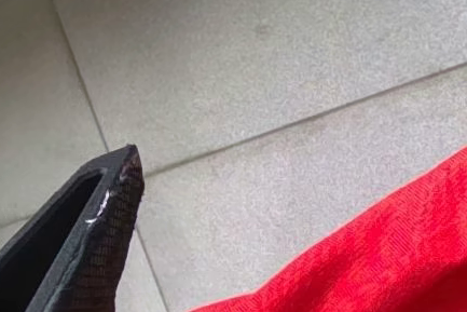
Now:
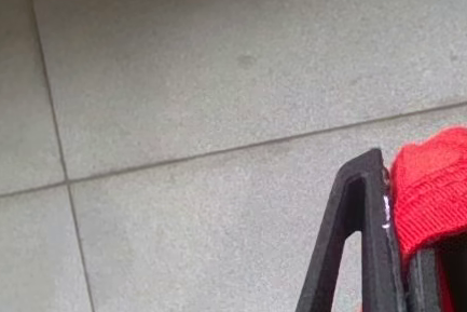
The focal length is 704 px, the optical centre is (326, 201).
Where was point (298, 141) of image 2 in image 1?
[332, 117]
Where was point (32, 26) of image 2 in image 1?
[56, 27]
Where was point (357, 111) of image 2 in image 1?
[390, 74]
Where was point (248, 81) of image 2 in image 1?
[269, 55]
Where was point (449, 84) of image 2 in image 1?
out of view
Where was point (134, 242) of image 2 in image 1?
[191, 241]
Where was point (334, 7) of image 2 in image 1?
out of view
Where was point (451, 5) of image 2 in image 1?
out of view
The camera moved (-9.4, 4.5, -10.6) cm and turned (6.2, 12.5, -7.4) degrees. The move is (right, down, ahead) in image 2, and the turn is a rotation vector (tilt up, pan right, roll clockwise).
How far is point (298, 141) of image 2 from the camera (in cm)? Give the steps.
Match in image 1: (332, 117)
Lens distortion: small
Corrected for the turn = (332, 117) rotated by (-6.2, -12.5, 7.4) degrees = (183, 184)
Disparity in x = 183 - 298 = -115 px
Pixels from centre = 183 - 326 = -143 px
Depth = (focal length * move right - pixels from centre * move ahead) / disparity = (704 * (-9.4) - (-143) * (-10.6)) / (-115) = (-6617.6 - 1515.8) / (-115) = -8133.4 / (-115) = 70.7 cm
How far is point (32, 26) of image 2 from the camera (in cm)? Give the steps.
Match in image 1: (56, 27)
Lens distortion: small
Corrected for the turn = (56, 27) rotated by (-6.2, -12.5, 7.4) degrees = (-106, 45)
Disparity in x = -106 - 32 = -138 px
Pixels from centre = -106 - 326 = -432 px
Depth = (focal length * move right - pixels from centre * move ahead) / disparity = (704 * (-9.4) - (-432) * (-10.6)) / (-138) = (-6617.6 - 4579.2) / (-138) = -11196.8 / (-138) = 81.1 cm
